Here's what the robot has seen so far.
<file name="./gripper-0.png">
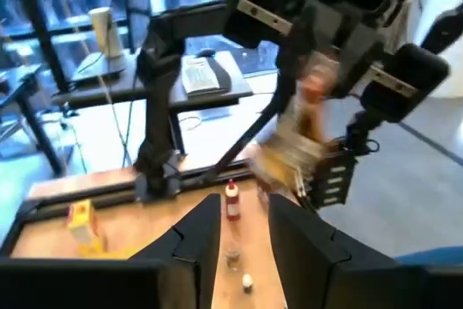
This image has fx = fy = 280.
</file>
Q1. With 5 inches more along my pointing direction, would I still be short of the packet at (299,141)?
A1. No.

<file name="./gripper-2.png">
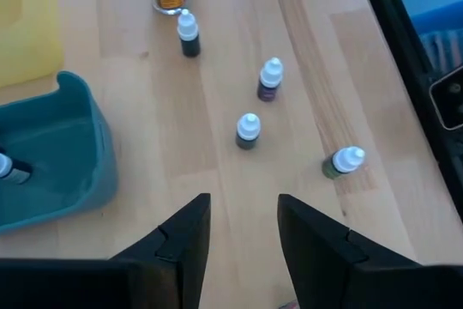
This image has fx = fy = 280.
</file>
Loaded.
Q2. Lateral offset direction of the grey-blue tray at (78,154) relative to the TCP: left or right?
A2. Left.

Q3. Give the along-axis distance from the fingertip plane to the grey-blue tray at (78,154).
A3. 5.3 inches.

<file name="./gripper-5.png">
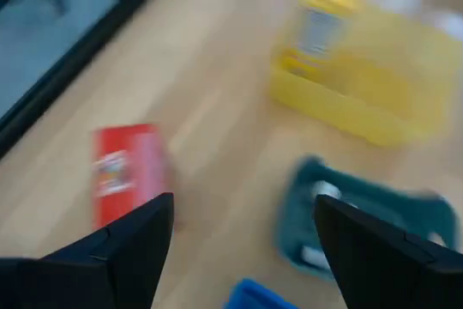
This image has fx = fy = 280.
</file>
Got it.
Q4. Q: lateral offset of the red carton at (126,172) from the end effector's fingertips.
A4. 2.8 inches to the left.

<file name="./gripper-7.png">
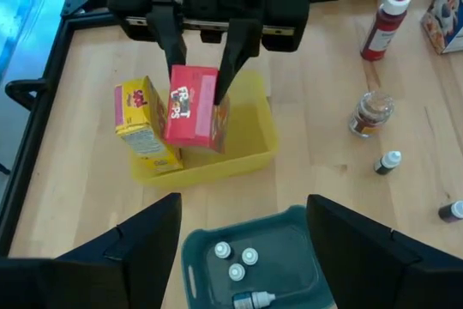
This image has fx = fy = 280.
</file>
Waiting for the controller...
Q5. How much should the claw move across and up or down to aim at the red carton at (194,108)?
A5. 1.2 inches to the left, 0.5 inches up.

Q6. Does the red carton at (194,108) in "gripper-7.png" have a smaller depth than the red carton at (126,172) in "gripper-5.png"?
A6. No.

